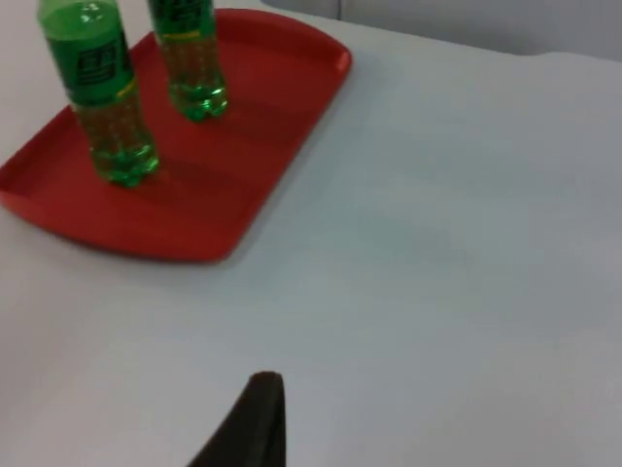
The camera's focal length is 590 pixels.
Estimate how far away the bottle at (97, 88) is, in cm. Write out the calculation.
Real size: about 5.6 cm
Endpoints: (69, 99), (133, 75)
Size in the image = sqrt((133 - 69)^2 + (99 - 75)^2) = 68 px
Depth = focal length * real size / size in the image = 590 * 5.6 / 68 = 48.6 cm
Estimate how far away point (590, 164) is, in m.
0.57
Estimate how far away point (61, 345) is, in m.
0.46
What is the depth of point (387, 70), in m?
0.69
